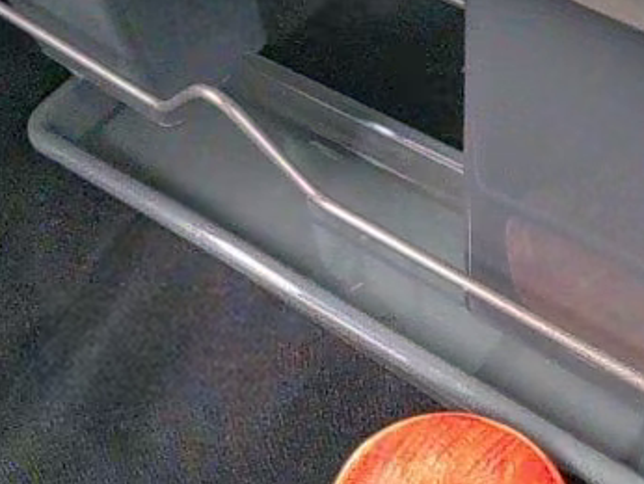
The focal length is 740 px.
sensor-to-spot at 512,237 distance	13.4 cm
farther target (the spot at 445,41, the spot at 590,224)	the spot at 445,41
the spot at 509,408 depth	18.0 cm
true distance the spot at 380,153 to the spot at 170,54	7.3 cm
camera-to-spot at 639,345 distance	13.4 cm
